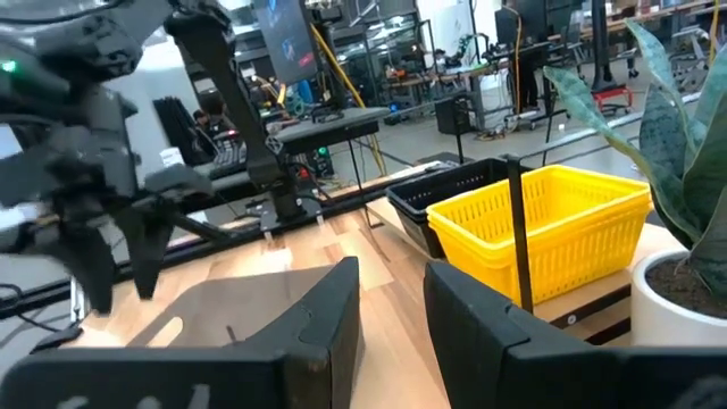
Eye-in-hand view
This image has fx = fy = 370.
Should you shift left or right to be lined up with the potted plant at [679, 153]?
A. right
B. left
A
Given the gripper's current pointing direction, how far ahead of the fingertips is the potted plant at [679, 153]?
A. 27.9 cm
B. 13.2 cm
B
